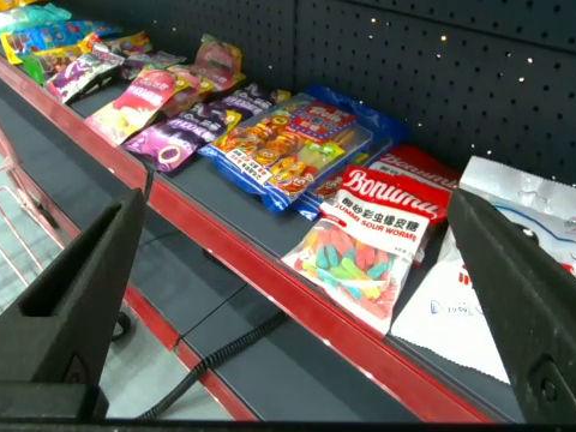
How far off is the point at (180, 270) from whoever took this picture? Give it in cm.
93.4 cm
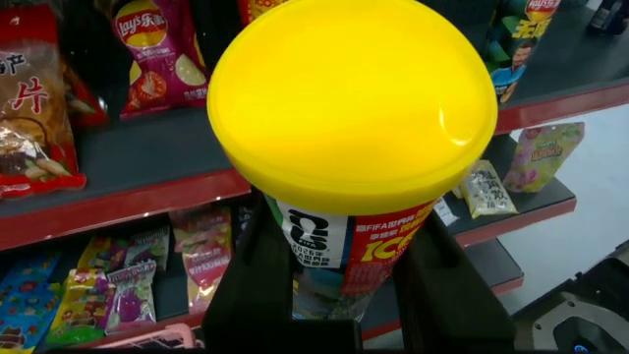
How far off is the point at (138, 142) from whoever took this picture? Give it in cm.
47.9 cm
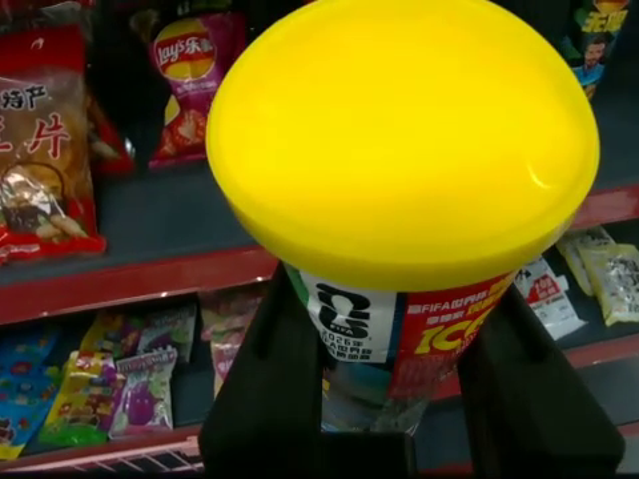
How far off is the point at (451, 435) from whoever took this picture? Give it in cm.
107.4 cm
